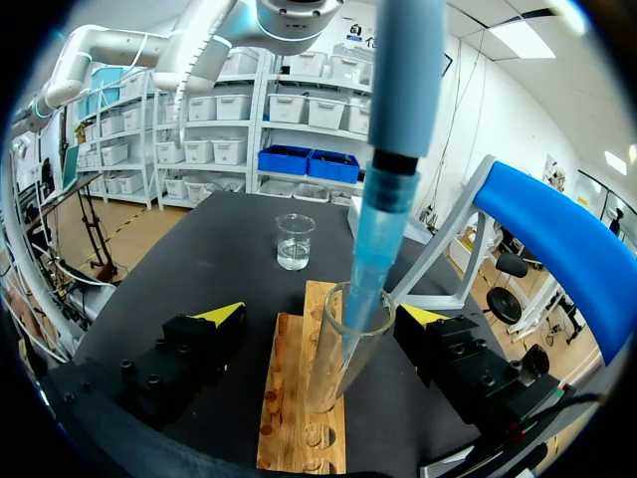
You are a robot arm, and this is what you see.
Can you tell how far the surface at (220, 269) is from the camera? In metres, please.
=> 0.337 m.
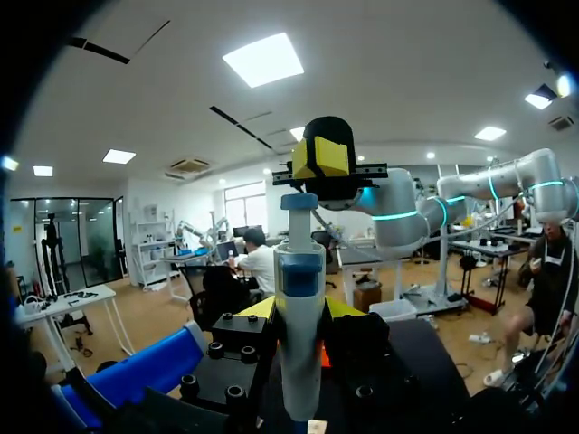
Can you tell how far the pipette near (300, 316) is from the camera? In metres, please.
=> 0.093 m.
